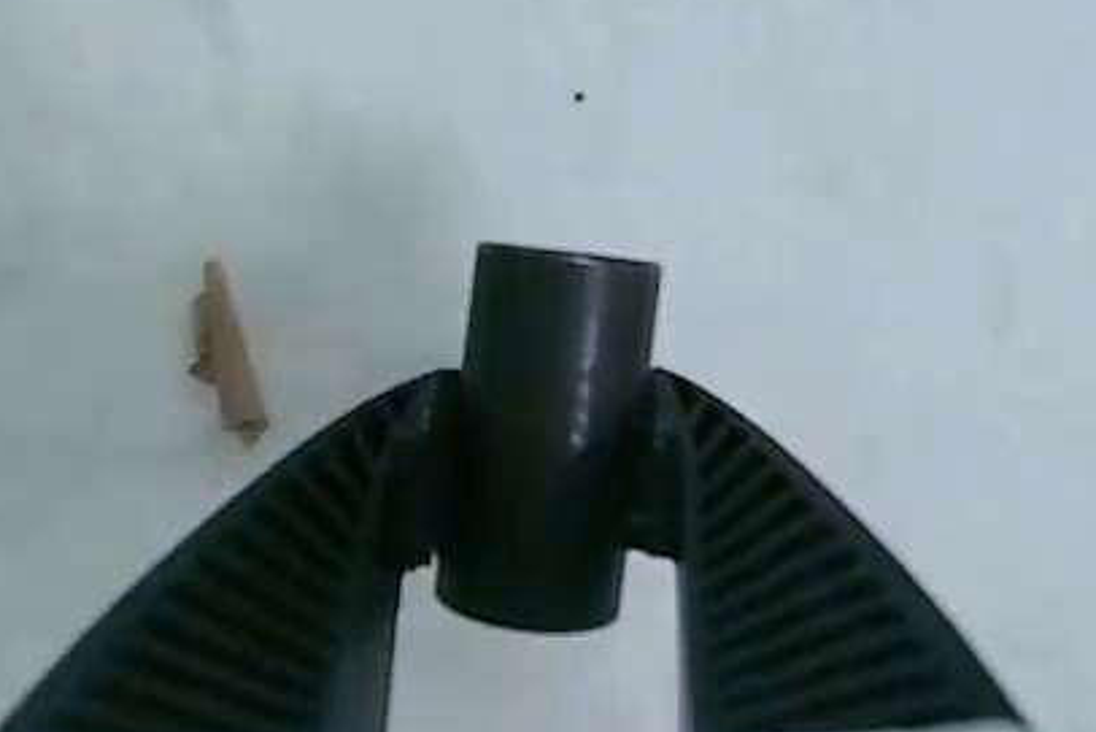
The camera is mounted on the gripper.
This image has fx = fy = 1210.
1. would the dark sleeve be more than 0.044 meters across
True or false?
False.
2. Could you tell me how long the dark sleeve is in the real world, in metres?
About 0.037 meters.
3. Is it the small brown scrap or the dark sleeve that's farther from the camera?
The small brown scrap.
